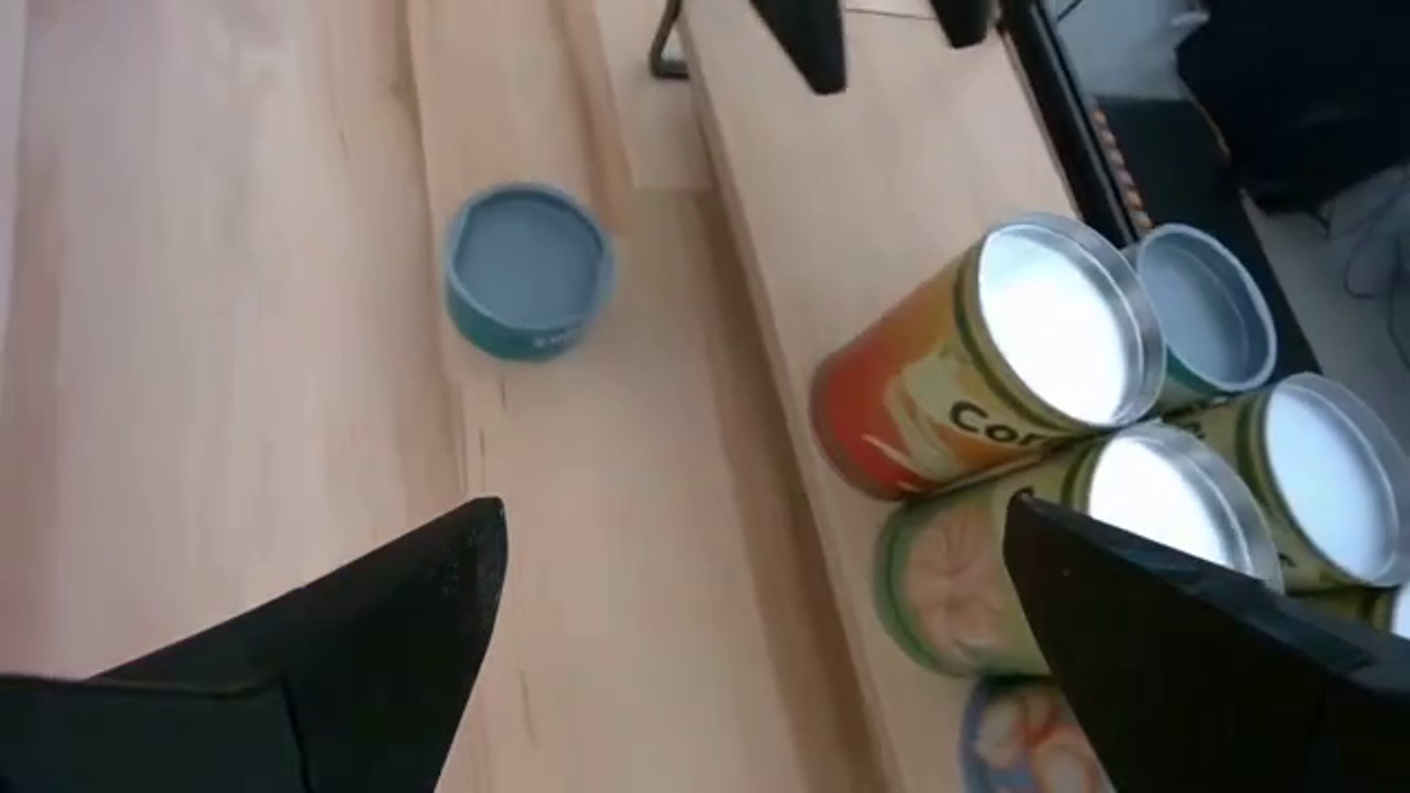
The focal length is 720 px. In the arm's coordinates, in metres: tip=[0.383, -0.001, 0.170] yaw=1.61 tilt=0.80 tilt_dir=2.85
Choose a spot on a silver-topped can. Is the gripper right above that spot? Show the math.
Silver-topped can: pixel (1314, 452)
Going straight down, the gripper lands at: (575, 620)
Gap right in the picture: about 0.210 m
Gap up in the picture: about 0.047 m
Picture right, in the arm's axes = (cos(yaw), sin(yaw)) = (cos(1.61), sin(1.61)) = (-0.039, 0.999)
Picture up, in the arm's axes = (-sin(yaw), cos(yaw)) = (-0.999, -0.039)
Move = gap right * picture right + gap up * picture up = 0.210 * (-0.039, 0.999) + 0.047 * (-0.999, -0.039) = (-0.055, 0.208) m
New position = tip + move = (0.383, -0.001) + (-0.055, 0.208) = (0.328, 0.207) m
Length of the move = sqrt((-0.055)^2 + 0.208^2) = 0.215 m
Lined up (within 0.02 m)? 0.215 >= 0.02, so no
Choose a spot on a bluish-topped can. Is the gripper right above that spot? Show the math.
Bluish-topped can: pixel (532, 265)
Going straight down, the gripper lands at: (575, 620)
Gap right in the picture: about -0.031 m
Gap up in the picture: about 0.131 m
Picture right, in the arm's axes = (cos(yaw), sin(yaw)) = (cos(1.61), sin(1.61)) = (-0.039, 0.999)
Picture up, in the arm's axes = (-sin(yaw), cos(yaw)) = (-0.999, -0.039)
Move = gap right * picture right + gap up * picture up = -0.031 * (-0.039, 0.999) + 0.131 * (-0.999, -0.039) = (-0.130, -0.036) m
New position = tip + move = (0.383, -0.001) + (-0.130, -0.036) = (0.253, -0.037) m
Length of the move = sqrt((-0.130)^2 + (-0.036)^2) = 0.135 m
Lined up (within 0.02 m)? 0.135 >= 0.02, so no
